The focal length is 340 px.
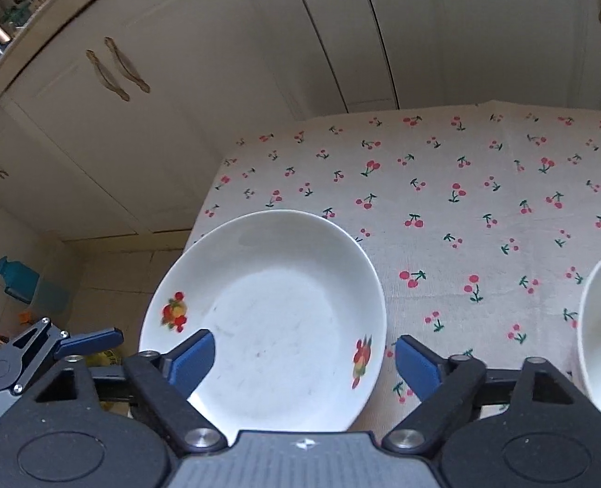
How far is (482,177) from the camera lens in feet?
0.77

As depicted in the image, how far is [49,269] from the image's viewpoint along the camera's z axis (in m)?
1.22

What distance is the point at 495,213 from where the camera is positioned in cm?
21.7

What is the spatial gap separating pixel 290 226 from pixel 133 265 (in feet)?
3.81

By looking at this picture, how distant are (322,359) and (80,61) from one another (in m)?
0.68

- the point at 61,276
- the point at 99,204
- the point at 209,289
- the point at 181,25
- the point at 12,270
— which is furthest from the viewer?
the point at 61,276

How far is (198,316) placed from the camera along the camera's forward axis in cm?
26.4

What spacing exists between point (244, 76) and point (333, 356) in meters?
0.48

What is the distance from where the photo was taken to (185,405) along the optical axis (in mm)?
65

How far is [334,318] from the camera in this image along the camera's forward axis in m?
0.23

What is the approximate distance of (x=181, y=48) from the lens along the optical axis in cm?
48.0

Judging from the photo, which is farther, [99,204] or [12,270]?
[12,270]

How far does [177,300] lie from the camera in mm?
259

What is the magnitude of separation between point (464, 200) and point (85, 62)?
2.237ft

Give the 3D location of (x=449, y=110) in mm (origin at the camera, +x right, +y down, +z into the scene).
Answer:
(137, -125, 281)

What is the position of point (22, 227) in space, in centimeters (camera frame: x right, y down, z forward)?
(-130.4, -9.2, 123.3)

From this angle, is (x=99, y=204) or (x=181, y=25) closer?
(x=181, y=25)

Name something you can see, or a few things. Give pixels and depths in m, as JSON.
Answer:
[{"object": "cherry-print cloth", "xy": [480, 198], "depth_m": 0.227}, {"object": "teal container", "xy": [22, 280], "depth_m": 1.109}]
